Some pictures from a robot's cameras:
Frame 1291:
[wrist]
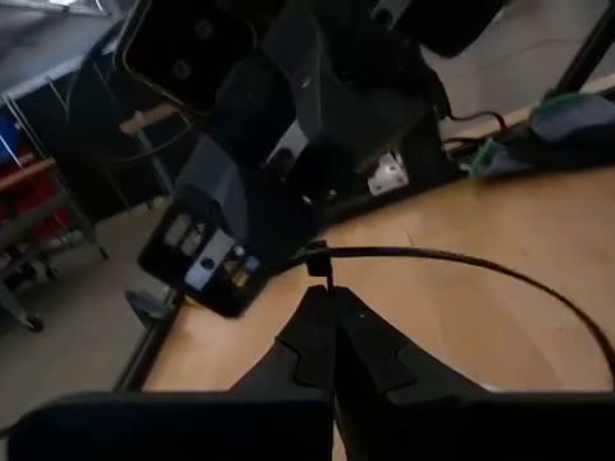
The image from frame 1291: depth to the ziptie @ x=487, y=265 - 364 millimeters
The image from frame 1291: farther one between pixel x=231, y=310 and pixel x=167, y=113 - Pixel x=167, y=113
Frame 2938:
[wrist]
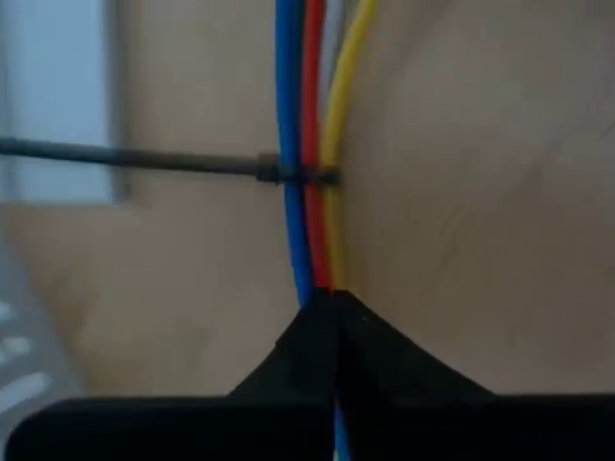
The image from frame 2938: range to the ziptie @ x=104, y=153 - 130 millimeters
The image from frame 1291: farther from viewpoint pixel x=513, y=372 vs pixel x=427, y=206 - Pixel x=427, y=206
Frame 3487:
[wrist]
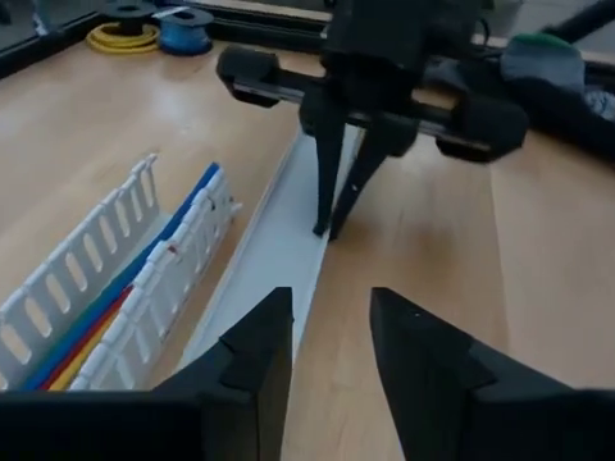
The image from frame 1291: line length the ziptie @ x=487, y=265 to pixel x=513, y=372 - 120 millimeters
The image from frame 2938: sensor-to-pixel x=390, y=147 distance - 114 millimeters
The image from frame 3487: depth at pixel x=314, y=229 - 270 millimeters
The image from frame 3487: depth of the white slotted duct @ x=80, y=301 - 207 millimeters
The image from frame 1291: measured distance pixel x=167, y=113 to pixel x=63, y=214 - 1839 millimeters
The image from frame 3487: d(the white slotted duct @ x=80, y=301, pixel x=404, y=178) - 239 millimeters
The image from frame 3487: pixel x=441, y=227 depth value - 286 millimeters
